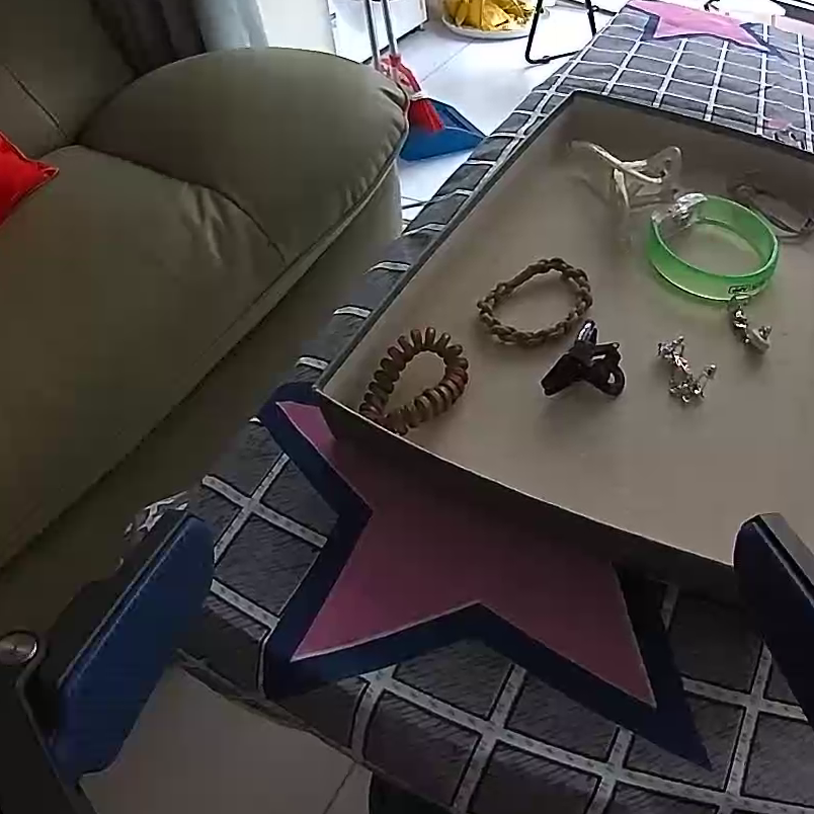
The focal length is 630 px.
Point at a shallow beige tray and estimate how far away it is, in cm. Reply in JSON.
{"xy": [657, 482], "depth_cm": 24.6}
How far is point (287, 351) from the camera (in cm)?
60.9
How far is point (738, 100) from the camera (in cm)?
47.4
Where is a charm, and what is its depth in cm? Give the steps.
Location: (590, 362)
Edges: (564, 354), (618, 394)
Span in the image = √((618 - 564)² + (394 - 354)²) = 67 px
True span ≈ 3.0 cm
Depth = focal length × true span / span in the image = 630 × 3.0 / 67 = 28.2 cm
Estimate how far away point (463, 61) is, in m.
1.846
